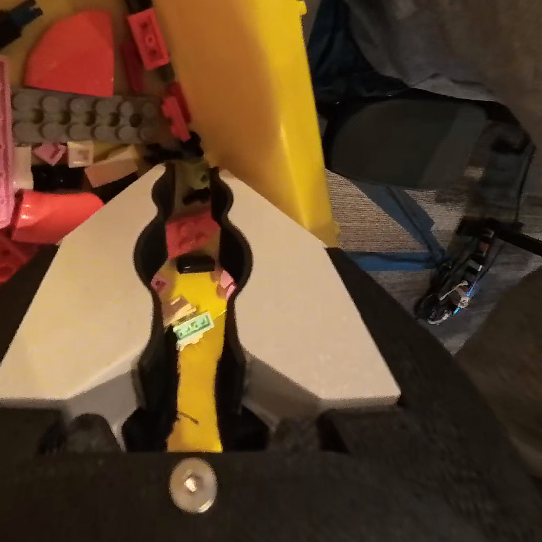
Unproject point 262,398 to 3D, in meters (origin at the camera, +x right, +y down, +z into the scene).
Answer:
(-0.002, 0.022, 0.076)

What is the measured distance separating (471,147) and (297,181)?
437 mm

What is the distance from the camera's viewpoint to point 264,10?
0.285 ft

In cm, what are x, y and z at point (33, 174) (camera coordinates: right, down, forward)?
(-7.3, -2.9, 10.9)

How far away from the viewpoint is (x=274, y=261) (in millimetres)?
94

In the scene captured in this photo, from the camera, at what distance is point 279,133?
0.111 meters

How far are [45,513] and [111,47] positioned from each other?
112 millimetres

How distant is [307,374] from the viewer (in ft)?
0.240

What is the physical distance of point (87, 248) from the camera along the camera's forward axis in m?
0.089

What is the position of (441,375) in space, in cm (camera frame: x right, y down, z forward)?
(2.7, 1.7, 7.7)

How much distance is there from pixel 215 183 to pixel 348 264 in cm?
5.3

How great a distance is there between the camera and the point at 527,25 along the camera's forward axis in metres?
0.159

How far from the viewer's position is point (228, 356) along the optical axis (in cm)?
8.2

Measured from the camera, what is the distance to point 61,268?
0.083m

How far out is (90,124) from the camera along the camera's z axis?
11.5cm
